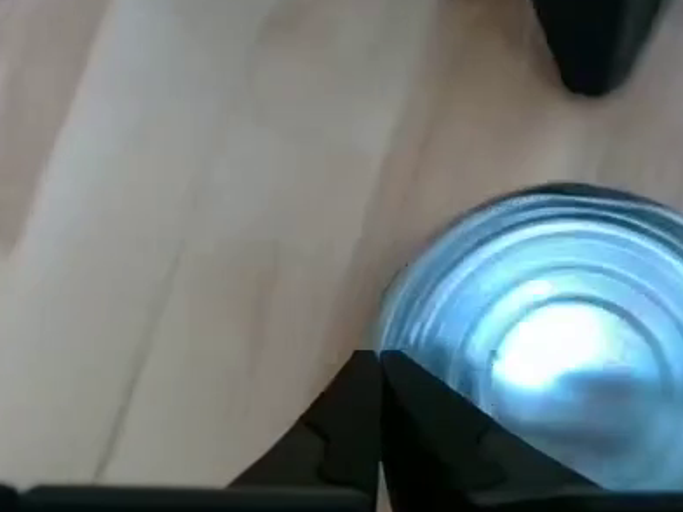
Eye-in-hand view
(1) Estimate the distance from the camera to the spot at pixel column 443, row 75. I need it in inches.
Solution: 6.2 in
(2) Tell me the distance from the viewpoint to the spot at pixel column 126, row 199. I need it in inches.
Solution: 6.2 in
(3) Depth estimate for the spot at pixel column 119, row 279, please. I need it in inches.
Solution: 6.1 in
(4) Estimate depth: the spot at pixel column 79, row 324. I need it in inches.
Solution: 6.0 in
(5) Which is at a greater distance from the camera, the spot at pixel column 601, row 9 or the spot at pixel column 169, row 4?
Solution: The spot at pixel column 169, row 4
(6) Next, the distance between the spot at pixel column 79, row 324 and the spot at pixel column 119, row 279. I need it in inches.
Solution: 0.7 in
